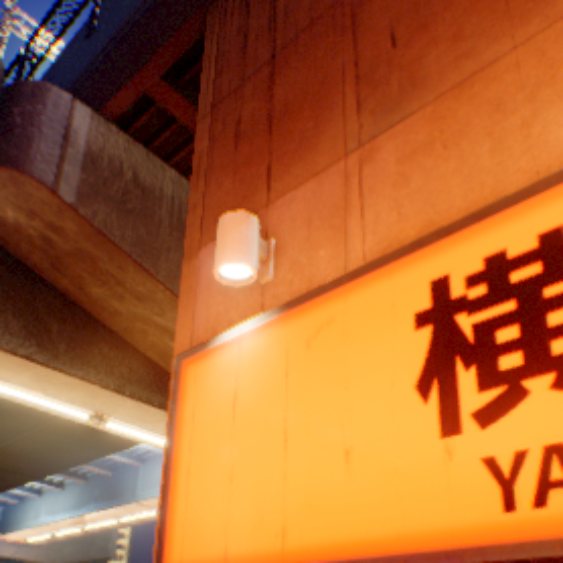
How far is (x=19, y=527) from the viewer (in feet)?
81.1

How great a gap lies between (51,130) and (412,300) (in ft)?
19.7

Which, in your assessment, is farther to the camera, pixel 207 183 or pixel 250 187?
pixel 207 183

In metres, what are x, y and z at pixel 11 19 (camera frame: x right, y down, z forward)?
(-7.30, -6.73, 18.47)

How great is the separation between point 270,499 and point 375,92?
9.05 feet

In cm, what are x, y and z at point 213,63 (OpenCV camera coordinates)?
(-68, -196, 664)

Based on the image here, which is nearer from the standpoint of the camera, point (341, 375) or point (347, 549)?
point (347, 549)

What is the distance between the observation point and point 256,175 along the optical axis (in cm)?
528

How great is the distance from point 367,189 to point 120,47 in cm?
603

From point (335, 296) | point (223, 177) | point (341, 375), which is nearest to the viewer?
point (341, 375)

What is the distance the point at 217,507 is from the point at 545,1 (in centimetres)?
328

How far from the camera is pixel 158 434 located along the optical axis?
10.1 m

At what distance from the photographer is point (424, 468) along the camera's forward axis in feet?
9.37

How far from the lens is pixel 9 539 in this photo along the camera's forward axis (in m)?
26.5

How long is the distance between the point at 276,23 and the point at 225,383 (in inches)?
133

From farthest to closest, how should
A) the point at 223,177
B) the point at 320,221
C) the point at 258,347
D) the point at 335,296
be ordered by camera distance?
the point at 223,177 > the point at 320,221 > the point at 258,347 > the point at 335,296

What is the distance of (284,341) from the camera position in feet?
12.8

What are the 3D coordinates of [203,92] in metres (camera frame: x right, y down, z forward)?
(-0.78, -1.70, 6.56)

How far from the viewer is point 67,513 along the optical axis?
2249 centimetres

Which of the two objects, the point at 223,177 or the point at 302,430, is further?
the point at 223,177

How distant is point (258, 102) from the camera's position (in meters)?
5.72

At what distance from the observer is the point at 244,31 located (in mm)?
6441

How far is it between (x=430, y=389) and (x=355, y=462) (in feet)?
1.67
